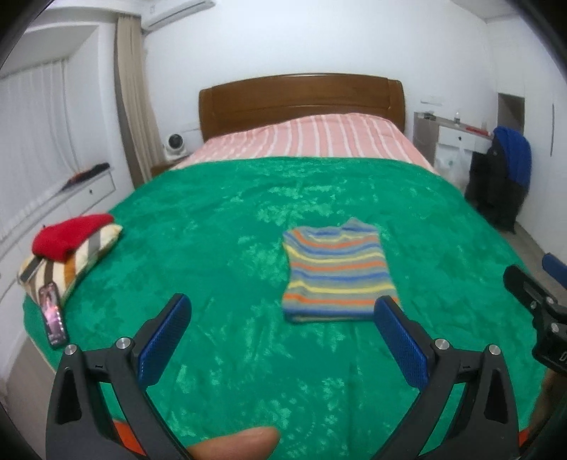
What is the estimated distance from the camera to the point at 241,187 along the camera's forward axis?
809mm

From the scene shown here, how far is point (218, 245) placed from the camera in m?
0.502

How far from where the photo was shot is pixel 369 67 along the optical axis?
1.403m

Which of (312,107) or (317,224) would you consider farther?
(312,107)

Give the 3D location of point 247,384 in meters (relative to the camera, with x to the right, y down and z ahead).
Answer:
(-0.044, 0.196, 0.239)

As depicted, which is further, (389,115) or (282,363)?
(389,115)

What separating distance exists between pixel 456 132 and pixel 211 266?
6.165 ft

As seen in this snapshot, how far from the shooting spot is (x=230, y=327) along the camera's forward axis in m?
0.317

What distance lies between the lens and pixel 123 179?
1946 millimetres

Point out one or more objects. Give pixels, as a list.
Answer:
- phone (53,318)

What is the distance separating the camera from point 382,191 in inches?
27.67

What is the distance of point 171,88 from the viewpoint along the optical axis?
5.804 feet

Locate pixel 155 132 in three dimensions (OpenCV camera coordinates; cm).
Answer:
(-145.2, -120.5, 203.3)

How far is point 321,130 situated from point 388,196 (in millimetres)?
994

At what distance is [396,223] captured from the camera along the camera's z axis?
0.529 metres

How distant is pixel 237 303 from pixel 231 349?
8.9 cm

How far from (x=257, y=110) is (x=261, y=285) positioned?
1.788 meters

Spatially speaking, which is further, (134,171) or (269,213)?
(134,171)
